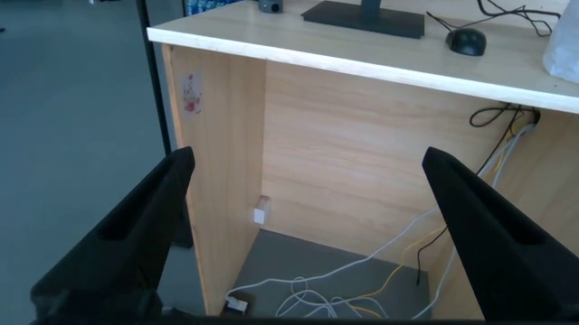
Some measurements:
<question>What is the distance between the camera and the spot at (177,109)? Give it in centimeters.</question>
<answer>About 50.4 cm.</answer>
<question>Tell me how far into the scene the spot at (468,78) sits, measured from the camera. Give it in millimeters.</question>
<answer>353 mm, roughly.</answer>
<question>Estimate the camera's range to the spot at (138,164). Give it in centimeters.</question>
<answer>165.2 cm, roughly.</answer>
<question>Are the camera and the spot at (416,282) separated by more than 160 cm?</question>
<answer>No</answer>
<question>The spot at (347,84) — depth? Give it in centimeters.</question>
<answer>Somewhere near 84.4 cm.</answer>
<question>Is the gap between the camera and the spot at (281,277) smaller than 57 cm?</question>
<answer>No</answer>
